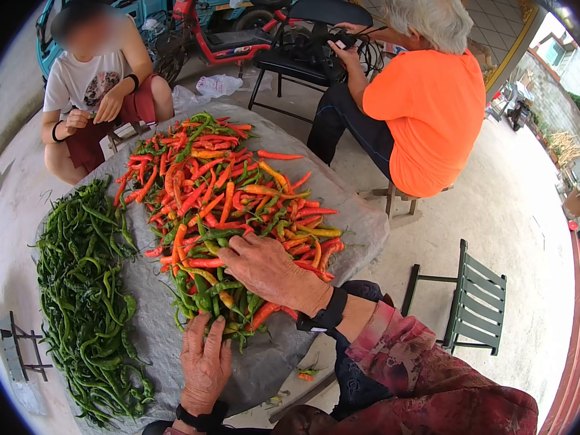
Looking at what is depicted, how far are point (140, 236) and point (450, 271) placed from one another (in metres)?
1.342

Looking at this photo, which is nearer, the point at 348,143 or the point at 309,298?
the point at 309,298

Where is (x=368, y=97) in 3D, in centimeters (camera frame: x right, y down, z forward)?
(21.2, -33.2, 52.0)

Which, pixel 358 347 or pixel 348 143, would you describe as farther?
pixel 348 143

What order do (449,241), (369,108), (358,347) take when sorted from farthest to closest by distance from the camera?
(449,241) → (369,108) → (358,347)

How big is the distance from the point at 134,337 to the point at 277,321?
0.298 metres

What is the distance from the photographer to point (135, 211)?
18.50 inches

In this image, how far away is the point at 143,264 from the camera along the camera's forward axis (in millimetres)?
400

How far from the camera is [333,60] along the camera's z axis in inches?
32.06

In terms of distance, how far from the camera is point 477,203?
4.298 ft

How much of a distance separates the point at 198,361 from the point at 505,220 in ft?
7.673

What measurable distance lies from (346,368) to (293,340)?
13.1cm

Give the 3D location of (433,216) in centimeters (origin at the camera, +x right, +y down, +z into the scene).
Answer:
(84.2, -0.8, 111.8)

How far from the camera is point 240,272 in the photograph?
0.911ft

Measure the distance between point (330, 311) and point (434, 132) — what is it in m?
0.525

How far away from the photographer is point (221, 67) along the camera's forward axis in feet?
4.674

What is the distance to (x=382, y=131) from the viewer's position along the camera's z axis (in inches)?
25.98

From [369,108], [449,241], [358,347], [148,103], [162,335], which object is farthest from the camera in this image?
[449,241]

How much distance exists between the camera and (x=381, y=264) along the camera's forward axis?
2.984 ft

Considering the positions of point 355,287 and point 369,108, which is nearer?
point 355,287

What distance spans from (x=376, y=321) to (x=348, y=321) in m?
0.042

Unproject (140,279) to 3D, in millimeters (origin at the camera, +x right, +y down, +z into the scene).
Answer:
(-319, 129, 383)

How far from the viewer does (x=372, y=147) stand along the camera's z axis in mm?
694
